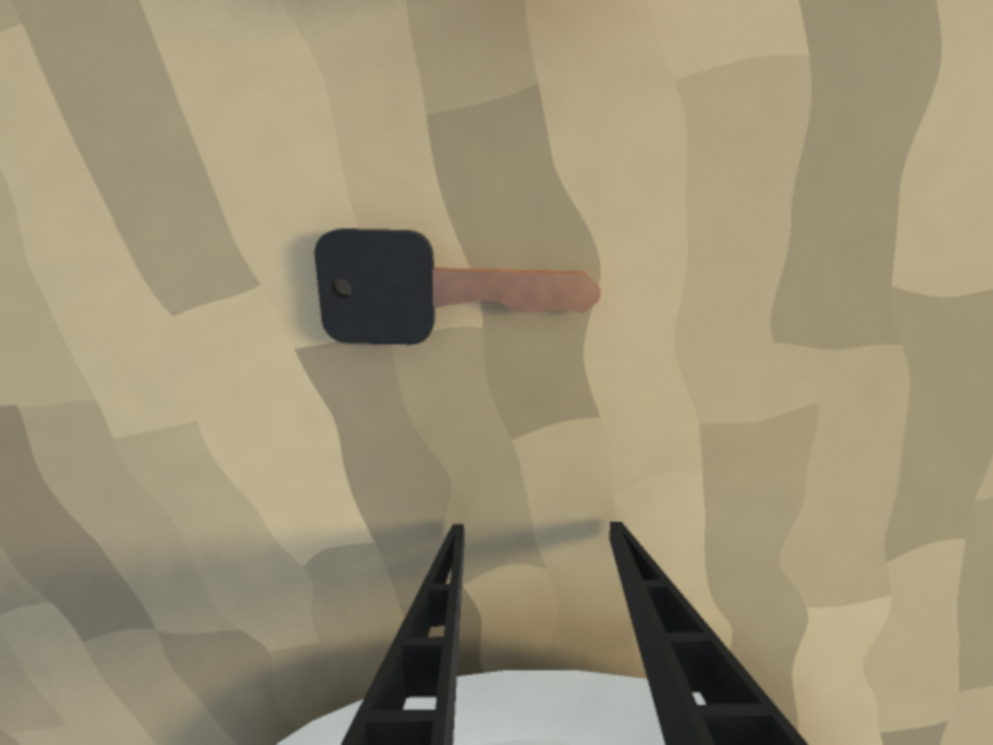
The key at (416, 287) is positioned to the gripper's left.
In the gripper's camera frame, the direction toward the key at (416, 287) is up.
